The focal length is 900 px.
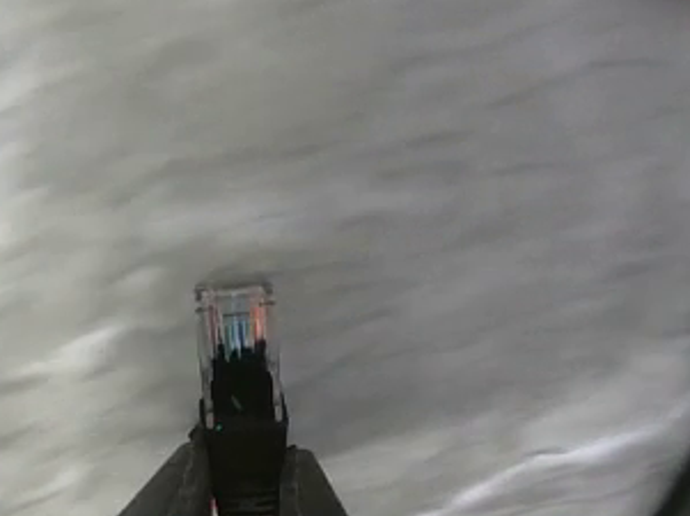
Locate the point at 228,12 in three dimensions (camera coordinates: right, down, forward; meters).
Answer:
(-0.014, -0.030, 0.113)

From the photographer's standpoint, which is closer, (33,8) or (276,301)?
(33,8)

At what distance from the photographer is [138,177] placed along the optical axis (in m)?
0.12

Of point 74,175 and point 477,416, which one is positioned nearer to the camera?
point 74,175

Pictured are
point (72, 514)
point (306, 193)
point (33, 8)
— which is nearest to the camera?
point (33, 8)

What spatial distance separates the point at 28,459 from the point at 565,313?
9.0 centimetres

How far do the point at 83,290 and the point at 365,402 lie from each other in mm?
50

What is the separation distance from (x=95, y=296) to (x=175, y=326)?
13 millimetres

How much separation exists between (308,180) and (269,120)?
0.01 m

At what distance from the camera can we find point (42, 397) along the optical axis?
0.444 feet

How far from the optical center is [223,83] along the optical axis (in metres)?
0.12

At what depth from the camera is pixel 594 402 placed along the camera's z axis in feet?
0.53

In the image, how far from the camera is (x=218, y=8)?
112 millimetres

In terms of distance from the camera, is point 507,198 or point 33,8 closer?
point 33,8

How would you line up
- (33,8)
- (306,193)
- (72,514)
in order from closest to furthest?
(33,8), (306,193), (72,514)

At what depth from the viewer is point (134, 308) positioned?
13.1cm

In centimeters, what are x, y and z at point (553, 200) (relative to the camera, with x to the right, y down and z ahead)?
(3.0, -0.8, 13.7)

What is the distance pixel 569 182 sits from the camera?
0.14m

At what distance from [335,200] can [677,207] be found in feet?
0.17

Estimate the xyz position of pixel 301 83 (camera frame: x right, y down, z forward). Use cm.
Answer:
(-0.6, -2.2, 12.0)

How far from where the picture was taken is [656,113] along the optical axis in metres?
0.13

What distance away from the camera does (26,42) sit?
0.358 ft

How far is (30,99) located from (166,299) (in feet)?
0.11
